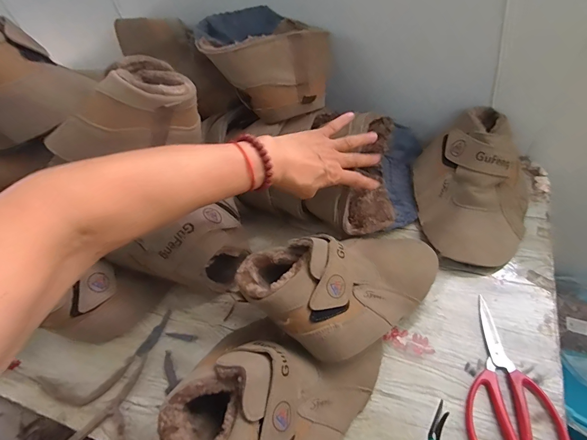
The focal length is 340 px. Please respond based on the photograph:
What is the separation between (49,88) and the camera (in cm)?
40.2

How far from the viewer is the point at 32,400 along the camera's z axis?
0.454 meters

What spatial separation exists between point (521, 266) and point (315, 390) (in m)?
0.340

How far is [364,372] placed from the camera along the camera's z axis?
38.6cm

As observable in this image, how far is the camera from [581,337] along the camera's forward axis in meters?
0.658

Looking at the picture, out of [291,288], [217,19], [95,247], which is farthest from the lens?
[217,19]

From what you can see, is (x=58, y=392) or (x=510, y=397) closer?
(x=510, y=397)

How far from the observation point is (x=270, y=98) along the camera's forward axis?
491 millimetres

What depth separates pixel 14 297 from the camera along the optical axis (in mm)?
223

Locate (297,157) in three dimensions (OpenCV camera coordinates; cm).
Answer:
(0.7, -7.3, 39.4)

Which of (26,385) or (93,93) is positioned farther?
(26,385)

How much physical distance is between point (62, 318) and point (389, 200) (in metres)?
0.462

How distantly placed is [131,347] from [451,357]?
16.40 inches

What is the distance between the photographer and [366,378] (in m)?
0.387

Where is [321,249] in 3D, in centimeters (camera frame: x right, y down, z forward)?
(3.2, 3.3, 37.3)

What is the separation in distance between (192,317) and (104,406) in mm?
138

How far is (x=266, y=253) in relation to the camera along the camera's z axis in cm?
39.5

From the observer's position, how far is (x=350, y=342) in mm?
375

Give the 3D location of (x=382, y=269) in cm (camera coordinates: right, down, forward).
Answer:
(11.9, 6.6, 43.5)

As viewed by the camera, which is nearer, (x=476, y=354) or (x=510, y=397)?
(x=510, y=397)

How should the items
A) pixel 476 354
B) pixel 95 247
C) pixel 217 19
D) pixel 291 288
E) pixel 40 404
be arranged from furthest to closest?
pixel 217 19 → pixel 40 404 → pixel 476 354 → pixel 291 288 → pixel 95 247

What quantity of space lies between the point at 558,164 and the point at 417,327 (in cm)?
61.1

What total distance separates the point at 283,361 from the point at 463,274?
0.963 feet
